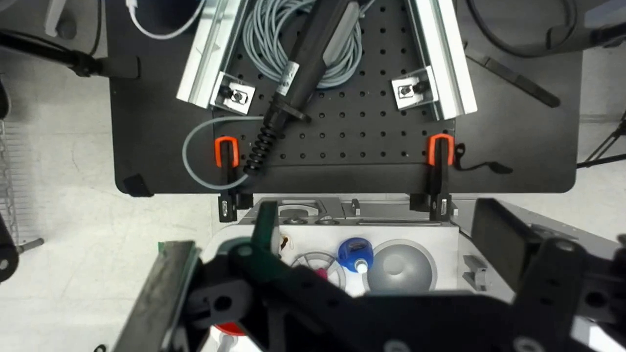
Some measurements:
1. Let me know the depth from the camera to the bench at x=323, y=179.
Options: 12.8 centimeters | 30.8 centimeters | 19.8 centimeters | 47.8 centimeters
47.8 centimeters
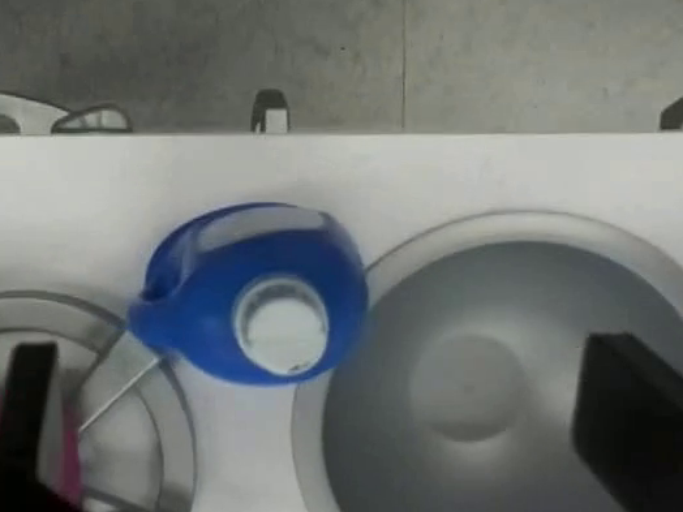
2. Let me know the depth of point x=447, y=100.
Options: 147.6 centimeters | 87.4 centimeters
87.4 centimeters
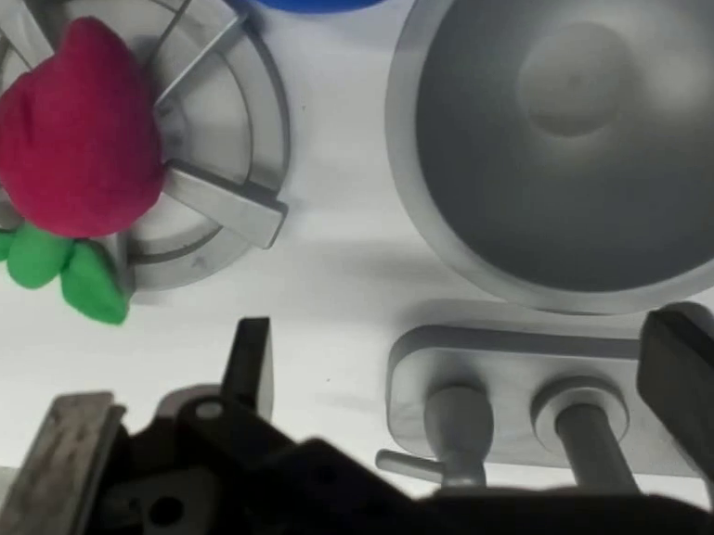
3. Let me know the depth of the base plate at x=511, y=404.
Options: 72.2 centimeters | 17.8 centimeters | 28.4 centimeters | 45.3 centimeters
28.4 centimeters
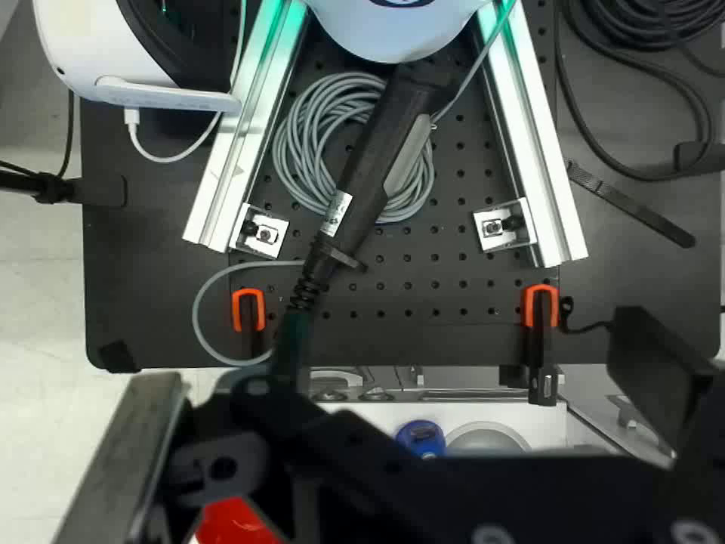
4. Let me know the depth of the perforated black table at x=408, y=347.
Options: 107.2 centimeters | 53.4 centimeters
53.4 centimeters
